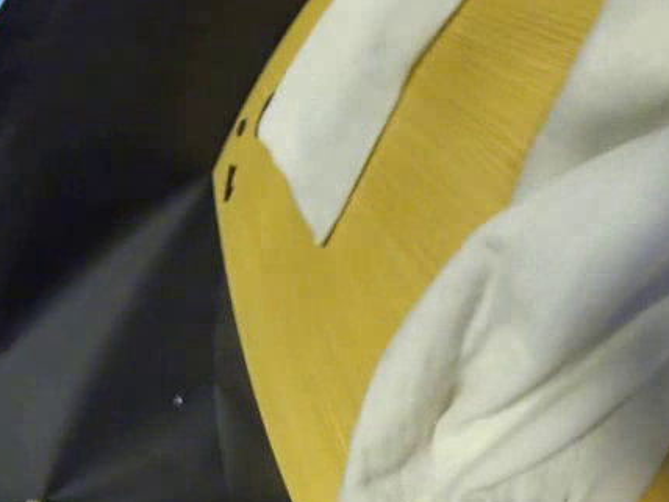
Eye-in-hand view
Using depth, how far is pixel (177, 484) from pixel (507, 119)?
A) 302mm
B) 440mm
C) 643mm
C) 643mm
distance camera pixel (177, 484)
A) 419mm
B) 596mm
B) 596mm
Range to pixel (507, 119)?
A) 198mm
B) 103mm
A) 198mm
What's the distance to pixel (139, 296) from the camera position?
A) 1382mm
B) 643mm
B) 643mm
Taking pixel (304, 416) as the closer one, how much farther is pixel (252, 297)?
A) 132mm
B) 234mm
A) 132mm
Can you measure pixel (139, 296) to pixel (252, 297)?
A) 145mm
B) 285mm
B) 285mm
What's the distance between pixel (304, 416) and pixel (269, 236)?
A) 181mm
B) 93mm
A) 181mm
